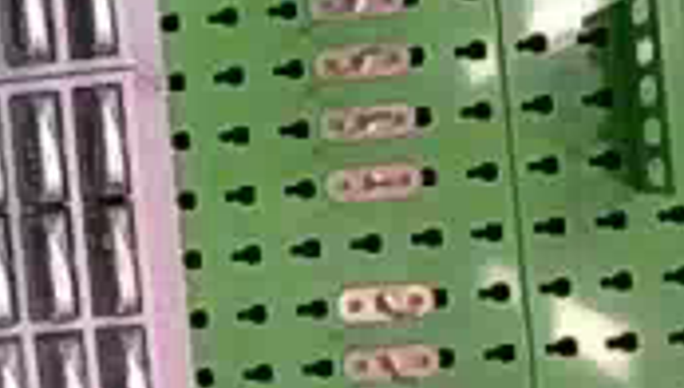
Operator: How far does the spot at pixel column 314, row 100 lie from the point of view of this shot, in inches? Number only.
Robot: 28.0
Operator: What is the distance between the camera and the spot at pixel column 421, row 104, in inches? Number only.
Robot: 28.2
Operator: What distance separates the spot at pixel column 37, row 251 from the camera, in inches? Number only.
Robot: 21.8
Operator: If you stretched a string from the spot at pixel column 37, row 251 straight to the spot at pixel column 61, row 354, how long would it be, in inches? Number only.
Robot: 2.8
